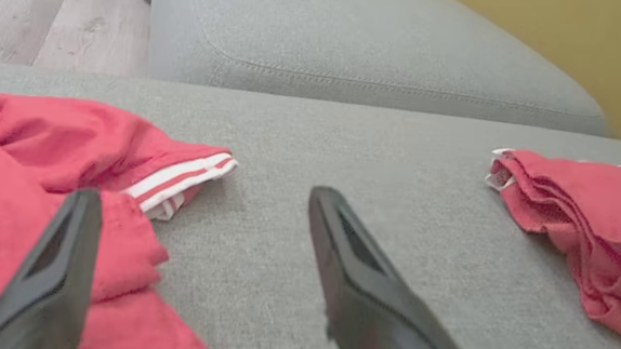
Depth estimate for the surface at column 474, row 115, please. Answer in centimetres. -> Approx. 66.1 cm.
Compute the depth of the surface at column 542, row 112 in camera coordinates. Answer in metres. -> Approx. 0.688 m.
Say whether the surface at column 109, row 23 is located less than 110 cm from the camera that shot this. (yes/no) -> No.
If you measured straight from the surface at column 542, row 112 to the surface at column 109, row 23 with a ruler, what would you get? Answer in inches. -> Approx. 46.7 in.
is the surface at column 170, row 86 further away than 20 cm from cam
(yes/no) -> Yes.
